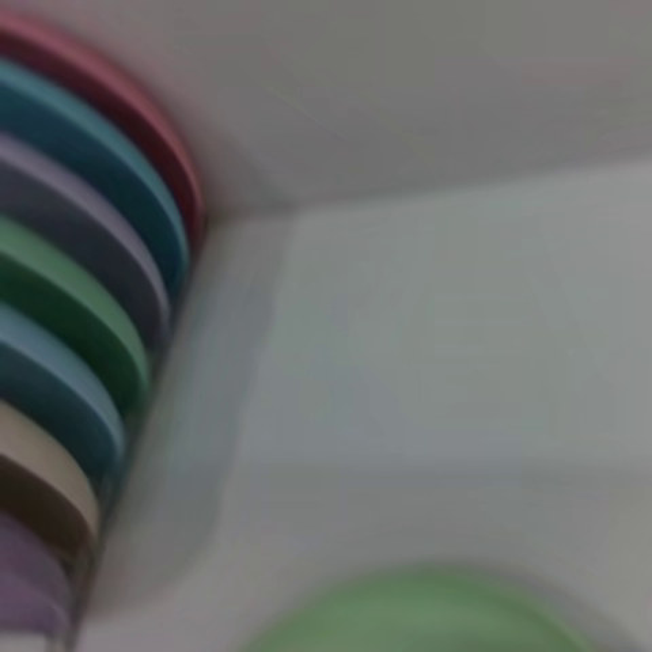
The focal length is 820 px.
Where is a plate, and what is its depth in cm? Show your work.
Position in the image: (44, 284)
Endpoints: (51, 331), (97, 281)
Apparent span = √((97 - 51)² + (331 - 281)²) = 68 px
Physical span ≈ 2.9 cm
Distance from the camera = focal length × physical span / apparent span = 820 × 2.9 / 68 = 35.0 cm
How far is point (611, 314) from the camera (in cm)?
39.0
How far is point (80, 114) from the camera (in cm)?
37.9
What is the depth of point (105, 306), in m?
0.37
